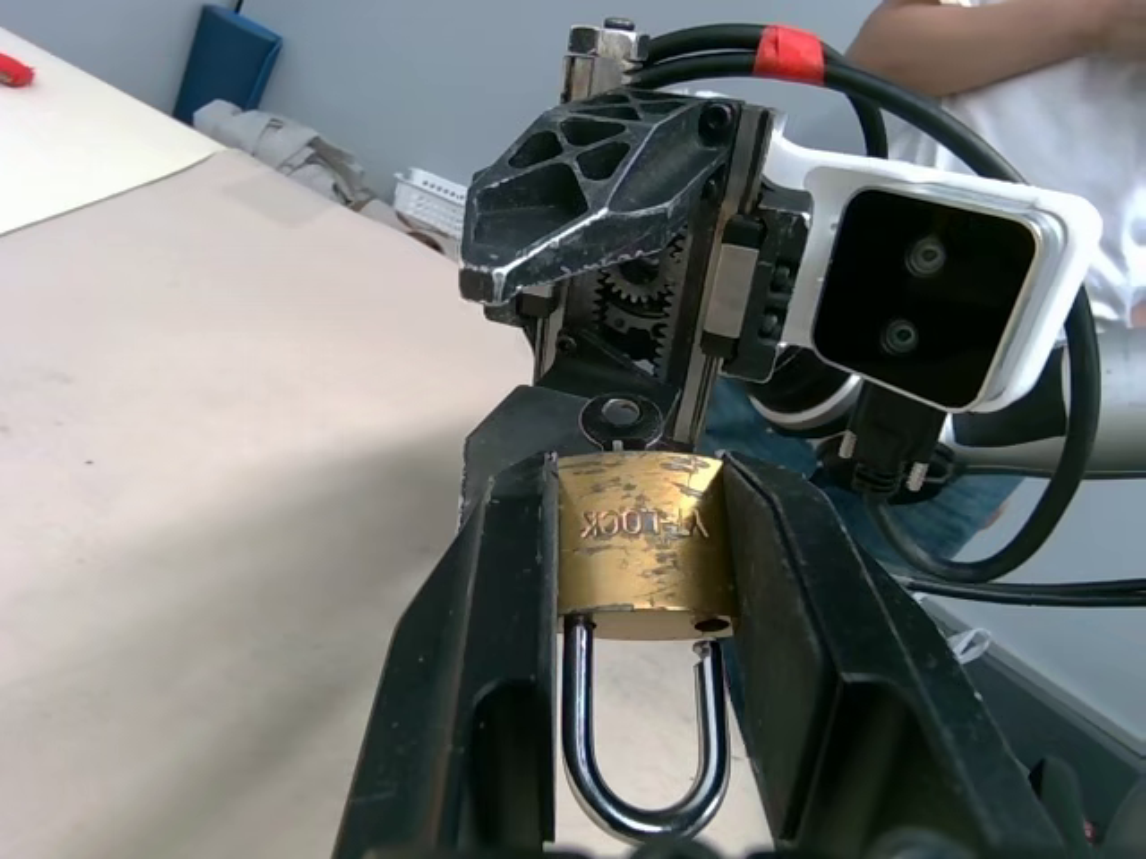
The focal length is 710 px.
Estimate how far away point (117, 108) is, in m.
0.54
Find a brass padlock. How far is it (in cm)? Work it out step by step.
Position in the image: (647, 568)
Endpoints: (647, 453), (647, 639)
Apparent span = 639 − 453 = 186 px
Real span ≈ 2.5 cm
Distance = focal length × real span / apparent span = 710 × 2.5 / 186 = 9.5 cm
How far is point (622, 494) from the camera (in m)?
0.09
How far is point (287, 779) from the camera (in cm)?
19.2
